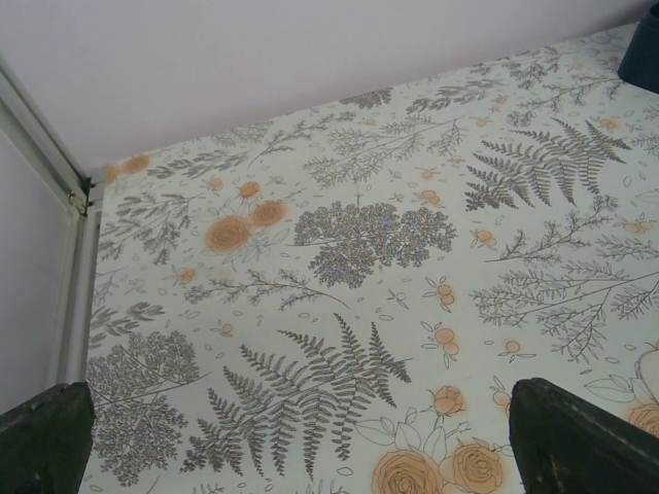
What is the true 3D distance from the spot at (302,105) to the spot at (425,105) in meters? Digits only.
0.134
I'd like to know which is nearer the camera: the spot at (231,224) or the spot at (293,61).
spot at (231,224)
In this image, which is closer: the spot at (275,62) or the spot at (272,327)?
spot at (272,327)
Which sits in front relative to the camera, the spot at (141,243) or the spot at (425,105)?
spot at (141,243)
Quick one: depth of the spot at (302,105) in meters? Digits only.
0.499
